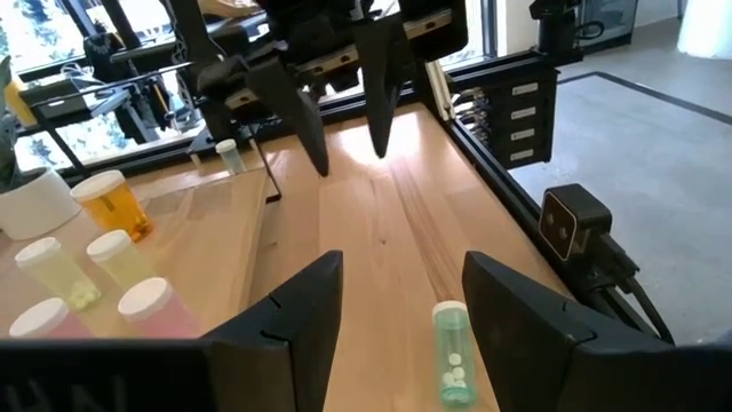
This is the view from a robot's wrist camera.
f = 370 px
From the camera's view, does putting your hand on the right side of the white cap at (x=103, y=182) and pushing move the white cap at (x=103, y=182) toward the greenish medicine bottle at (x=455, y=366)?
no

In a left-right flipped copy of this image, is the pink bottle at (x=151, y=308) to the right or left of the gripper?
right

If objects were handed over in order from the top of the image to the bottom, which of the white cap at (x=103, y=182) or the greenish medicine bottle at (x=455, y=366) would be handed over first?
the white cap

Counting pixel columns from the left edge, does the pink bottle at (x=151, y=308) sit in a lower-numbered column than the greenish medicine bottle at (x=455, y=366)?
yes

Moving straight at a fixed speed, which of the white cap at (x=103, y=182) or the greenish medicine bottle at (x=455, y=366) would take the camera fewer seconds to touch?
the greenish medicine bottle

